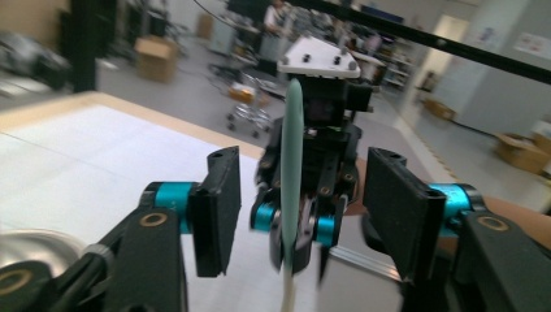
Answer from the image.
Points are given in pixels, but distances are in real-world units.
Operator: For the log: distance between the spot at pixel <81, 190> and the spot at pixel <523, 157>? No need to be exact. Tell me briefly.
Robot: 5.2 m
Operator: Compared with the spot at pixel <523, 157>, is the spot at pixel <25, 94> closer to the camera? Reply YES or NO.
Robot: YES.
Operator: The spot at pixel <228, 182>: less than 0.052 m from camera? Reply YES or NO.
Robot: NO.
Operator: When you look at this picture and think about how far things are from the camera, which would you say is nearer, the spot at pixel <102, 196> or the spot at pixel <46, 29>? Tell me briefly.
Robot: The spot at pixel <102, 196> is in front.
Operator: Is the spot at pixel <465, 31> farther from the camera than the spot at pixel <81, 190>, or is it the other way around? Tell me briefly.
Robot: It would be the spot at pixel <465, 31>.
